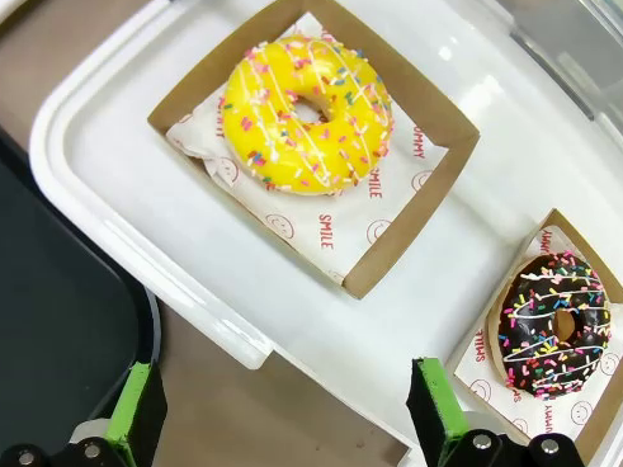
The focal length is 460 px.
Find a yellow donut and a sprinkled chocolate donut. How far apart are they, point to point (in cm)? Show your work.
Yellow donut: pixel (297, 156), depth: about 22.5 cm
Sprinkled chocolate donut: pixel (551, 340), depth: about 24.4 cm
Difference in the image plane: about 18.2 cm
Depth difference = 24.4 - 22.5 = 1.9 cm
Total distance = sqrt(difference in the image plane^2 + depth difference^2) = sqrt(18.2^2 + 1.9^2) = 18.3 cm
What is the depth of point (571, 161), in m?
0.324
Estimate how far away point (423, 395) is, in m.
0.120
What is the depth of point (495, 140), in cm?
30.6
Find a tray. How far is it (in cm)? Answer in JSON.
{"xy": [147, 207], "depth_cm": 23.4}
